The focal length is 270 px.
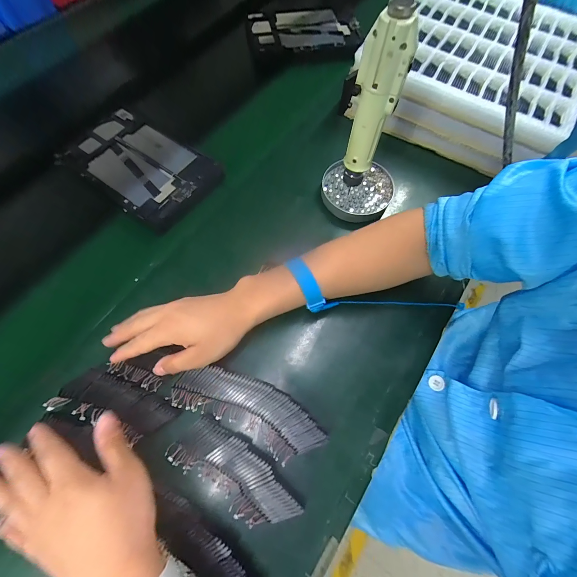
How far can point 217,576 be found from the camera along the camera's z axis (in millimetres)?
267

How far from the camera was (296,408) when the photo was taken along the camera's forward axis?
1.047ft

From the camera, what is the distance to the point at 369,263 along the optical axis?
1.054ft

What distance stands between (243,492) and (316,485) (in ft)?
0.264

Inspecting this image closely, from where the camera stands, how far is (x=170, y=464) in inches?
12.13

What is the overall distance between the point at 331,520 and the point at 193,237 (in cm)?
42.0

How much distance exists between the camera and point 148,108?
0.953 meters

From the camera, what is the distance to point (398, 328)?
381 millimetres

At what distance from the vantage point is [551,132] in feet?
1.320

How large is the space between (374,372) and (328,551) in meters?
0.192

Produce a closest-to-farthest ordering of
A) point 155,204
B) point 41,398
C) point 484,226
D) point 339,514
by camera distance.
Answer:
point 484,226, point 339,514, point 41,398, point 155,204

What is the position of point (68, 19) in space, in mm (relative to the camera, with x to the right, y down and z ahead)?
(-566, -691, 706)

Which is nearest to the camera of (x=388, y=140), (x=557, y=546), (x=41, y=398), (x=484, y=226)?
(x=557, y=546)

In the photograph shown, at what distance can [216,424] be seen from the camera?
324 mm

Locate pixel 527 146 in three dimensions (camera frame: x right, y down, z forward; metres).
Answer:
(0.342, -0.204, 0.393)

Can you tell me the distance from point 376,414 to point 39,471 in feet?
1.128

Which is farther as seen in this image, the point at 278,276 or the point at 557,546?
the point at 278,276

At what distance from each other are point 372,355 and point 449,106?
0.382 meters

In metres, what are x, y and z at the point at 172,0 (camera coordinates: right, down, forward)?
(-0.314, -0.780, 0.743)

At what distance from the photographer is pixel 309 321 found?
368mm

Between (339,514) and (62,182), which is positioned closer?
(339,514)

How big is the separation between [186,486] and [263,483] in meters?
0.086

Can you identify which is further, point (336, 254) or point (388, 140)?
point (388, 140)
